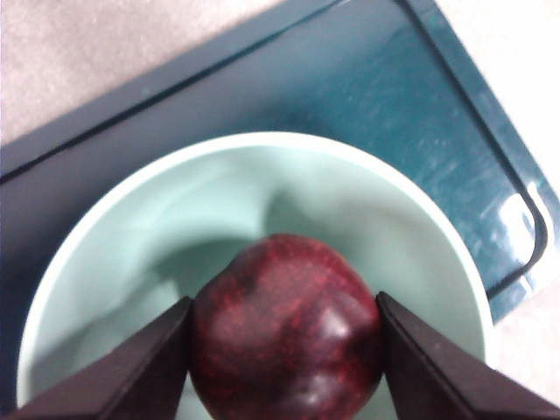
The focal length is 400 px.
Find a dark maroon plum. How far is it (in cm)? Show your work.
Position in the image: (286, 324)
Endpoints: (192, 327), (380, 327)
Apparent size = 380 − 192 = 188 px
Physical size ≈ 5.0 cm
Distance from the camera = focal length × physical size / apparent size = 400 × 5.0 / 188 = 10.6 cm
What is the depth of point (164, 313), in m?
0.108
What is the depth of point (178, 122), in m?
0.159
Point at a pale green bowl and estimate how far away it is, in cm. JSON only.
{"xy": [170, 227], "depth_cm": 13.5}
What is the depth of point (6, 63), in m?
0.153
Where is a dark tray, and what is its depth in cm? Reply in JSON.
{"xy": [376, 76], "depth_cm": 17.5}
